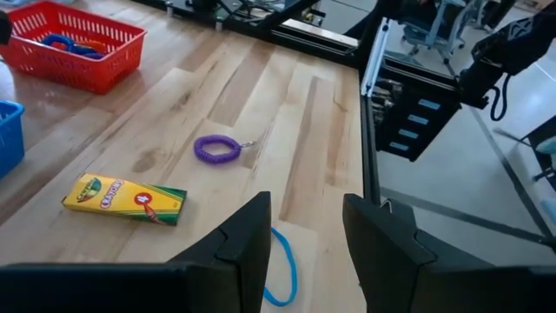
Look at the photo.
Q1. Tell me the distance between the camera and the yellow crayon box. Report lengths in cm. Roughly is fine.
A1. Depth: 25 cm.

